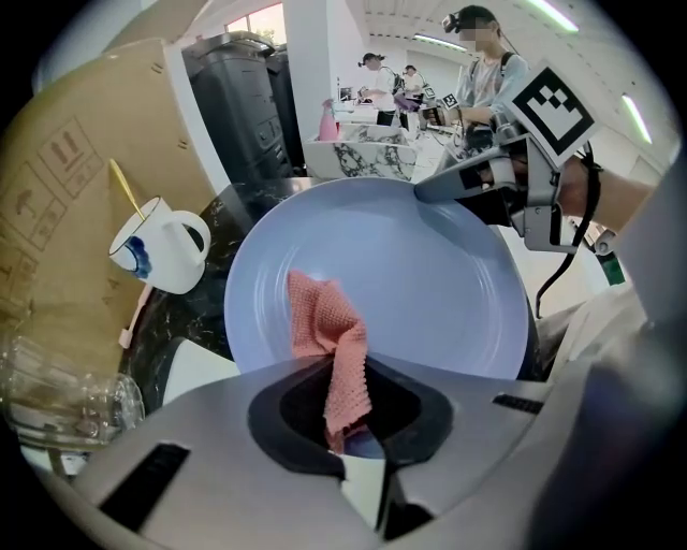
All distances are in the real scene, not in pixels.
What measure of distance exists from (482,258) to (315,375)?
0.194 m

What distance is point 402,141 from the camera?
64.6 centimetres

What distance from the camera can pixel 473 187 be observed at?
119 mm

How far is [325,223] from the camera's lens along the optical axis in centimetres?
17.9

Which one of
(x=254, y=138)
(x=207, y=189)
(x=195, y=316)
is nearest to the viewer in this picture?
(x=195, y=316)

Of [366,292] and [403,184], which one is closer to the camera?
[366,292]

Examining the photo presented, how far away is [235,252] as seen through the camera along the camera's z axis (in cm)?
17.1

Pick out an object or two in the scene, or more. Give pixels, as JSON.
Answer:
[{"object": "pink knitted cloth", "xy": [332, 345]}]

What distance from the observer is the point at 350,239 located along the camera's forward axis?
0.578 feet

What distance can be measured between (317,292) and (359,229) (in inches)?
3.84

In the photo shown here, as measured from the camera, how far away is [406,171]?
22.03 inches

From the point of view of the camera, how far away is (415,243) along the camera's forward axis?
17.3cm

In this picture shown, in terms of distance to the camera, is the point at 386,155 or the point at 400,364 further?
the point at 386,155

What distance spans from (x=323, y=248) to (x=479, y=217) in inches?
7.20

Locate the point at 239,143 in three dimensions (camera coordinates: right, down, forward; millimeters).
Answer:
(-432, -547, 488)

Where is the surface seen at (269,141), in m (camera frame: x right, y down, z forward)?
(-0.368, -0.663, 0.620)

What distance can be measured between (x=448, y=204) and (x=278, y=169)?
902 millimetres

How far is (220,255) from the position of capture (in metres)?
0.170
